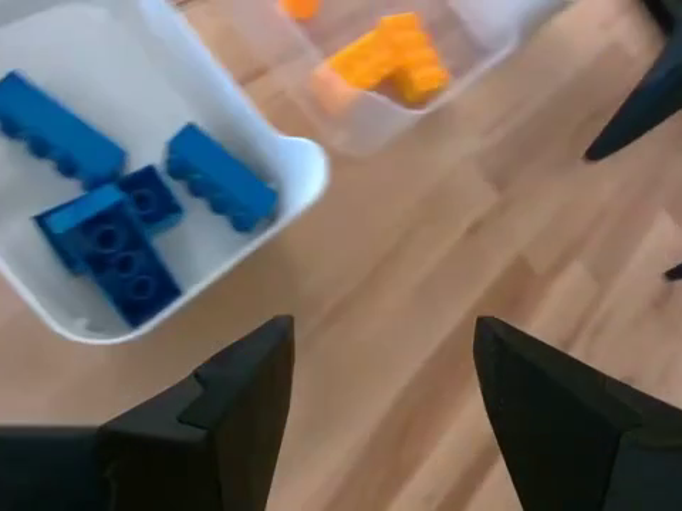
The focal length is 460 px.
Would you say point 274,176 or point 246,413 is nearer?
point 246,413

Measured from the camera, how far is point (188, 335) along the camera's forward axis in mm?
257

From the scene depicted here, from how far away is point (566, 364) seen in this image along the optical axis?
79 millimetres

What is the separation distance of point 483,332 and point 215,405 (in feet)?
0.20

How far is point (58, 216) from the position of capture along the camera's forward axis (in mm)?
210

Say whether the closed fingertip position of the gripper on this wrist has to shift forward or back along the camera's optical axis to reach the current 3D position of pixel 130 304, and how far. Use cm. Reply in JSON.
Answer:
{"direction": "forward", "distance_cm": 11.9}

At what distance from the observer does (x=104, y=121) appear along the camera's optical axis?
0.866 feet

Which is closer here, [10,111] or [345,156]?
[10,111]

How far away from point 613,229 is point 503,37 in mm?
200

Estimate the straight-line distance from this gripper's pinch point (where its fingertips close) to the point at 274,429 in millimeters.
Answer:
35

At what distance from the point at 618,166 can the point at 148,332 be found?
1.451 ft

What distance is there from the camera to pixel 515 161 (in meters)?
0.39

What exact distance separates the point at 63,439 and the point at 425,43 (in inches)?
14.17

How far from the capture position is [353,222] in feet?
1.03

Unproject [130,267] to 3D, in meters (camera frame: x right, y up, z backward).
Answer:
(-0.102, -0.006, -0.225)

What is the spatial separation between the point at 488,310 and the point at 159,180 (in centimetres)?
24.0

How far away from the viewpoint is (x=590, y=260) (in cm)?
39.7

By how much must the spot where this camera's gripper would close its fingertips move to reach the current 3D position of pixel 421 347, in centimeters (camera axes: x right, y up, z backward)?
(4.2, -4.2, -20.3)

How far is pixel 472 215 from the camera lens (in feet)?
1.17

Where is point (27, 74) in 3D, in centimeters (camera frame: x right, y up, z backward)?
(-17.1, 9.9, -25.4)

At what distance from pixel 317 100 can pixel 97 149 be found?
0.14 m

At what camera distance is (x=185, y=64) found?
0.866 ft

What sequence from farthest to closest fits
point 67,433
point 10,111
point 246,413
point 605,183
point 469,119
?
point 605,183
point 469,119
point 10,111
point 246,413
point 67,433

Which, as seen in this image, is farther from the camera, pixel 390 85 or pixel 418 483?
pixel 390 85

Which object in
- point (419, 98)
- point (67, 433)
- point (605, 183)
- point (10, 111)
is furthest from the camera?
point (605, 183)

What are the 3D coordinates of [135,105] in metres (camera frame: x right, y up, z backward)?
(-0.121, 0.088, -0.272)

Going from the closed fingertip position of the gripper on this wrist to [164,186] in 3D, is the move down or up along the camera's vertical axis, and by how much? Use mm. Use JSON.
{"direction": "up", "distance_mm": 56}
